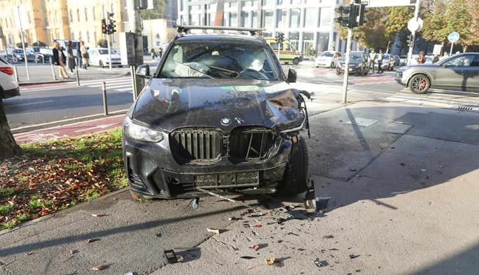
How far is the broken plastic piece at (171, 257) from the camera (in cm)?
302.1
